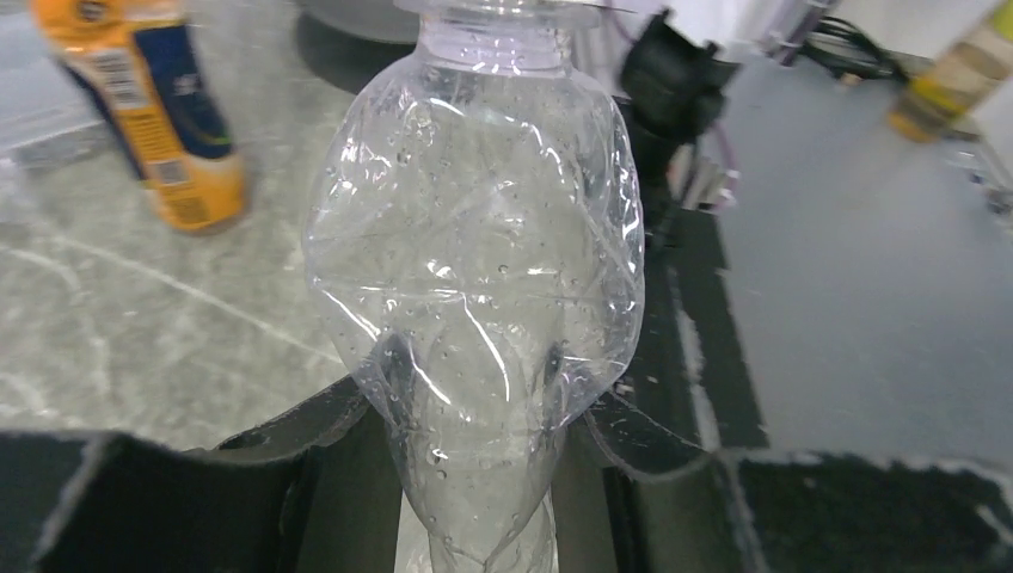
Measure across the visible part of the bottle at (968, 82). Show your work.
Physical size ≈ 7.0 cm
Opposite edges: (945, 54), (984, 100)
Size in the image = √((984 − 945)² + (100 − 54)²) = 60 px
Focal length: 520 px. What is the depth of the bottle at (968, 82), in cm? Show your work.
Depth = focal length × physical size ÷ size in the image = 520 × 7.0 ÷ 60 = 60.7 cm
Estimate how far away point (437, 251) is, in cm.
8.2
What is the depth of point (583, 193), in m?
0.08
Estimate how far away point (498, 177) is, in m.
0.08
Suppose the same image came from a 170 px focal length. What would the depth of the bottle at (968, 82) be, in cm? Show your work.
Depth = focal length × physical size ÷ size in the image = 170 × 7.0 ÷ 60 = 19.8 cm
